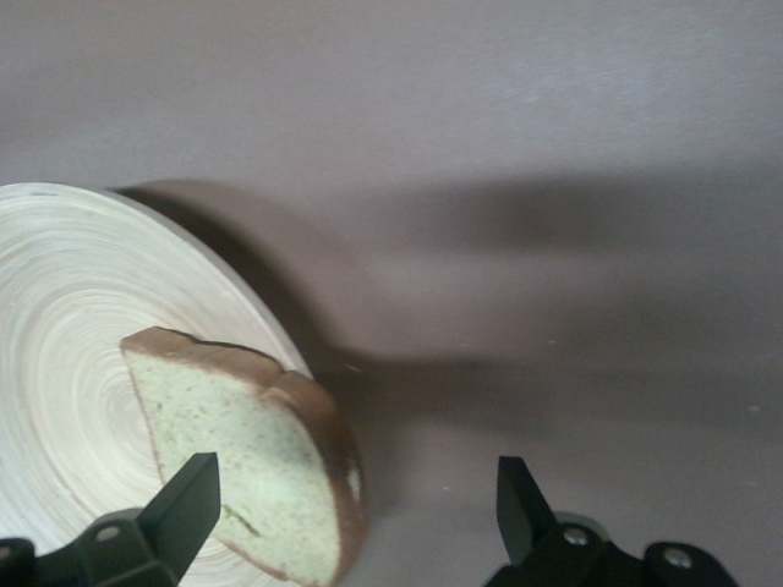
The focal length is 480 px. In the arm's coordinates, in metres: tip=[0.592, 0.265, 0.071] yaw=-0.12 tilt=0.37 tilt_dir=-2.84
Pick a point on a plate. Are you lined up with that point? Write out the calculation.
Plate: pixel (96, 269)
Spot straight below the gripper: (420, 381)
Error right in the picture: about -0.166 m
Error up in the picture: about 0.051 m
Picture right, in the arm's axes = (cos(yaw), sin(yaw)) = (cos(-0.12), sin(-0.12)) = (0.993, -0.120)
Picture up, in the arm's axes = (-sin(yaw), cos(yaw)) = (0.120, 0.993)
Move = error right * picture right + error up * picture up = -0.166 * (0.993, -0.120) + 0.051 * (0.120, 0.993) = (-0.159, 0.071) m
Target = tip + move = (0.592, 0.265) + (-0.159, 0.071) = (0.433, 0.336) m
Length of the move = sqrt((-0.159)^2 + 0.071^2) = 0.174 m
Lined up (within 0.02 m)? 0.174 >= 0.02, so no
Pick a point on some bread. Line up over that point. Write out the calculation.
Bread: pixel (222, 398)
Spot straight below the gripper: (420, 381)
Error right in the picture: about -0.081 m
Error up in the picture: about 0.000 m
Picture right, in the arm's axes = (cos(yaw), sin(yaw)) = (cos(-0.12), sin(-0.12)) = (0.993, -0.120)
Picture up, in the arm's axes = (-sin(yaw), cos(yaw)) = (0.120, 0.993)
Move = error right * picture right + error up * picture up = -0.081 * (0.993, -0.120) + 0.000 * (0.120, 0.993) = (-0.080, 0.010) m
Target = tip + move = (0.592, 0.265) + (-0.080, 0.010) = (0.512, 0.275) m
Length of the move = sqrt((-0.080)^2 + 0.010^2) = 0.081 m
Lined up to begin with (within 0.02 m)? 0.081 >= 0.02, so no
